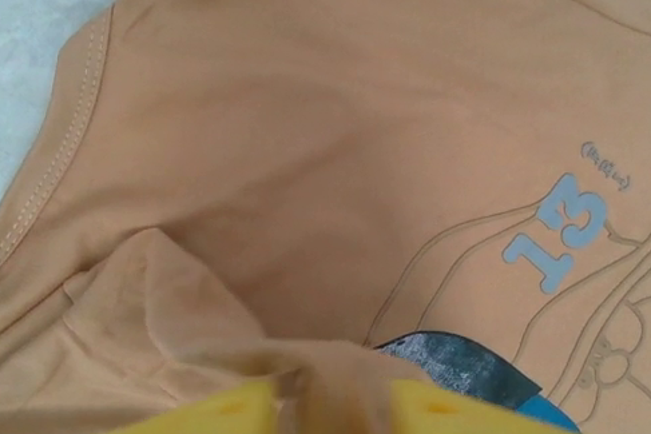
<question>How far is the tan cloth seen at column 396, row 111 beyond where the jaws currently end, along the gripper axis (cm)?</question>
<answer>Estimated 12.6 centimeters.</answer>
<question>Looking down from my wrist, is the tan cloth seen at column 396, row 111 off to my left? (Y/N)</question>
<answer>N.</answer>
